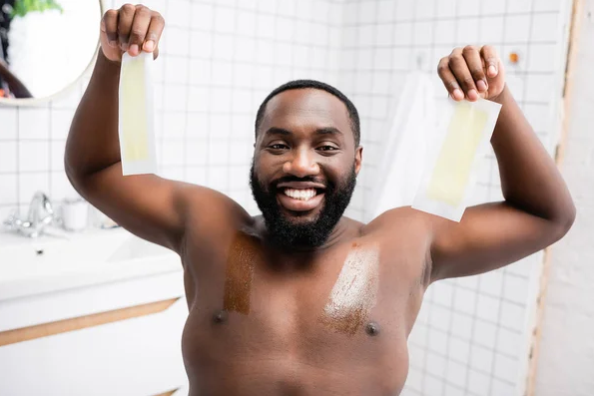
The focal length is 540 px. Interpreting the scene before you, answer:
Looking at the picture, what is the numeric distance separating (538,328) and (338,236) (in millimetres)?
1277

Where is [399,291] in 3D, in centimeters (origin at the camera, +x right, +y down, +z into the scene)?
(21, 19, 108)

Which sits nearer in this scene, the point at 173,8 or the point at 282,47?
the point at 173,8

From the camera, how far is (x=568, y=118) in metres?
1.90

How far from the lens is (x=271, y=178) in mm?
1042

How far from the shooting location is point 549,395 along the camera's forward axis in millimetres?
2023

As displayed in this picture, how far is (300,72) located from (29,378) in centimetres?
180

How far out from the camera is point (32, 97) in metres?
1.88

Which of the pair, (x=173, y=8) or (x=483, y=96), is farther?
(x=173, y=8)

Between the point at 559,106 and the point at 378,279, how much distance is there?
3.97ft

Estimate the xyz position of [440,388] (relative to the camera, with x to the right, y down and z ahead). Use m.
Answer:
(0.62, 0.82, 2.32)

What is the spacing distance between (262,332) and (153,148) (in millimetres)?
397

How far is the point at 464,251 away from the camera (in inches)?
43.2

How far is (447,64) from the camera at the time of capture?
91cm

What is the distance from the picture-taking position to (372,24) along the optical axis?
8.50 feet

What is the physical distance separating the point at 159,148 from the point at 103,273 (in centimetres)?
79

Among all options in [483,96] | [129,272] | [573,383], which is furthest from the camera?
[573,383]

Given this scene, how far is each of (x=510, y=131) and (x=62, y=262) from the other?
1.52 meters

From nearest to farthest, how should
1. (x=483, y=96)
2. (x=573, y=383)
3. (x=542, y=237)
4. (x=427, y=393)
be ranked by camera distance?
(x=483, y=96)
(x=542, y=237)
(x=573, y=383)
(x=427, y=393)

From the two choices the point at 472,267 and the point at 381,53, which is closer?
the point at 472,267

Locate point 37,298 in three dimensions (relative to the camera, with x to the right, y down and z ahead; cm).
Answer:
(-71, 27, 147)

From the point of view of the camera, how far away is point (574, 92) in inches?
74.1

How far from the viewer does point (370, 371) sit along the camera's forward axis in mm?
1012
